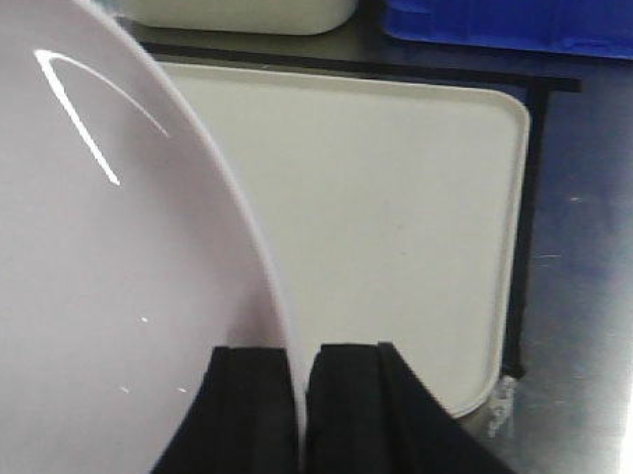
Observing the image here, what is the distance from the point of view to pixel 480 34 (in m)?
0.55

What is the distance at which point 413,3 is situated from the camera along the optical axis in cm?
54.9

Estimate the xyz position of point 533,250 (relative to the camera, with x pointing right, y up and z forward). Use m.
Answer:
(0.128, -0.008, 0.412)

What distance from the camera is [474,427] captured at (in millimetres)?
345

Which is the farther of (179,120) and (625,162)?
(625,162)

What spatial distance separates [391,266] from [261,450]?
12.75 inches

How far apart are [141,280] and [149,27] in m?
0.54

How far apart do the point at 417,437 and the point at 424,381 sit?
277 mm

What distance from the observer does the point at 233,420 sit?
0.10m

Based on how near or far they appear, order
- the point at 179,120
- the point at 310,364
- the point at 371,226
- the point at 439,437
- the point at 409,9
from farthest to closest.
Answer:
1. the point at 409,9
2. the point at 371,226
3. the point at 310,364
4. the point at 179,120
5. the point at 439,437

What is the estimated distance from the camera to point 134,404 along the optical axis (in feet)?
0.51

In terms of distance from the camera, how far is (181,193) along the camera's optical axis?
0.15m

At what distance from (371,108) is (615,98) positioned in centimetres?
17.3

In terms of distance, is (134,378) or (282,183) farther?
(282,183)

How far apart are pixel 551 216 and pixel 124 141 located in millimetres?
338

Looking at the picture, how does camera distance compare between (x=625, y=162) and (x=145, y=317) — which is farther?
(x=625, y=162)

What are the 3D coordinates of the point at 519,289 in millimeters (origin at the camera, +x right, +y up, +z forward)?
(114, -29, 393)

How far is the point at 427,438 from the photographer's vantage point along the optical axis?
8.8 cm

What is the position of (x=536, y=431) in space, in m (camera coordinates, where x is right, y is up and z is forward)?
(0.105, -0.093, 0.339)

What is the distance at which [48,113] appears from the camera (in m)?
0.15

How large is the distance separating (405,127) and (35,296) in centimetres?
37.2

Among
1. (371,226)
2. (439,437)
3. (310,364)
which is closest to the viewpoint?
(439,437)

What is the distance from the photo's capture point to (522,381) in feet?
1.17
